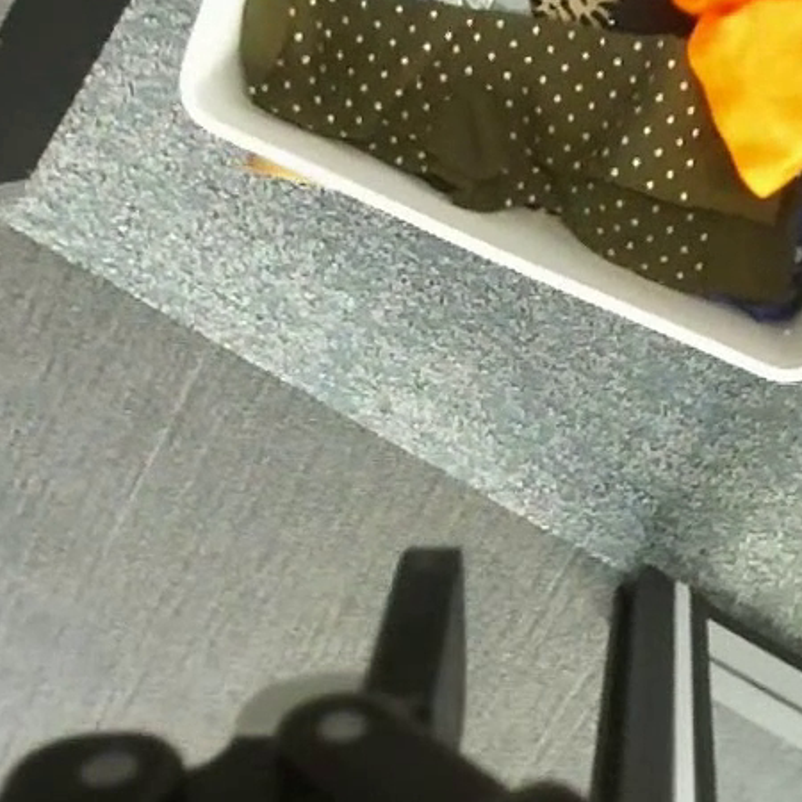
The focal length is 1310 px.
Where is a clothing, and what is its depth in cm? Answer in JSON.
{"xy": [531, 111], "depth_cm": 78.9}
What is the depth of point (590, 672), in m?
1.77
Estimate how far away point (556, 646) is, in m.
1.77
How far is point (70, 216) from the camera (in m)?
1.68
